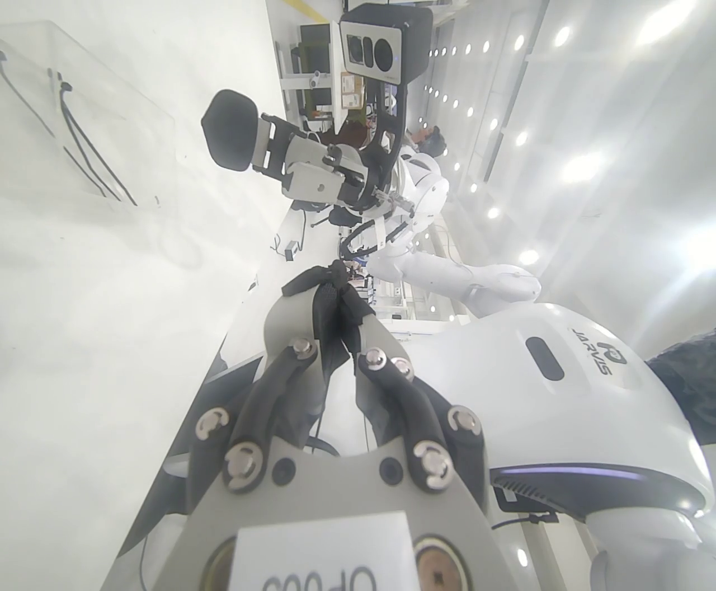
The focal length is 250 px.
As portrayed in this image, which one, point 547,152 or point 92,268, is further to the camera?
point 547,152

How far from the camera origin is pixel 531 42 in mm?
4220

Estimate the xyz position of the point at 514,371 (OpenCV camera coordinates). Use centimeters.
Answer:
(24.6, 11.3, 36.1)

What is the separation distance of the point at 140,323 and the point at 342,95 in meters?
2.144

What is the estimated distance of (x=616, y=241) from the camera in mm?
3484

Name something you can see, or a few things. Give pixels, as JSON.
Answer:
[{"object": "zip ties", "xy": [89, 163]}]

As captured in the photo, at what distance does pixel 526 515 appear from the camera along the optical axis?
499mm

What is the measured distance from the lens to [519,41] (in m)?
4.424

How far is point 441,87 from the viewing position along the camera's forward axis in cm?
589.8

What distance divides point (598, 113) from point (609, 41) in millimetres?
838

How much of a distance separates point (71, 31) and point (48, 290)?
0.192 metres

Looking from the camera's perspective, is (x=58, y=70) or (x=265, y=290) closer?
(x=58, y=70)

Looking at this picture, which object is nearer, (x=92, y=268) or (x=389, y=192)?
(x=92, y=268)

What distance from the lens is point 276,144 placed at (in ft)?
0.752

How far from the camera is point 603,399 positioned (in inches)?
11.80

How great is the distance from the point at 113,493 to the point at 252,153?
1.089 ft

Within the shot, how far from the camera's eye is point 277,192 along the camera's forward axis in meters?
0.594

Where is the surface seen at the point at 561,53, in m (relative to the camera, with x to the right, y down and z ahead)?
(3.330, -3.680, 3.825)
